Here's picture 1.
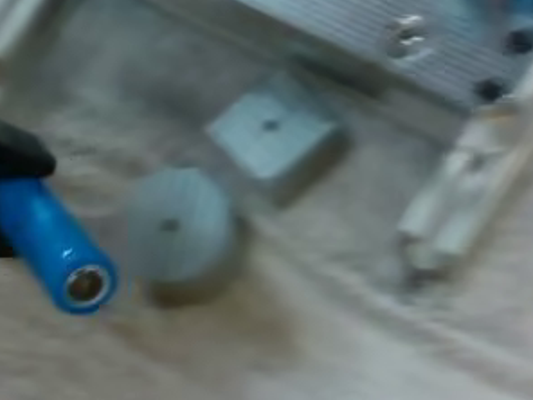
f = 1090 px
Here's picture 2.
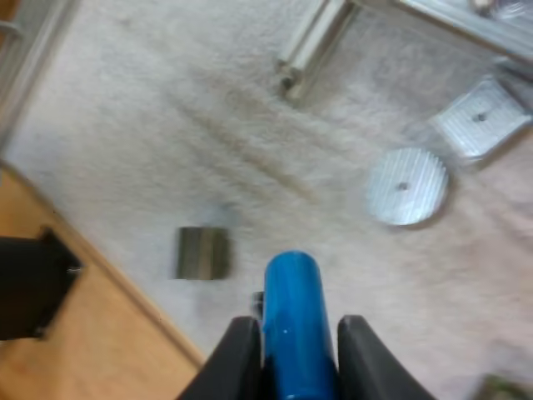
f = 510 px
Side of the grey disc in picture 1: left.
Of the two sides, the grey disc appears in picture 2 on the right.
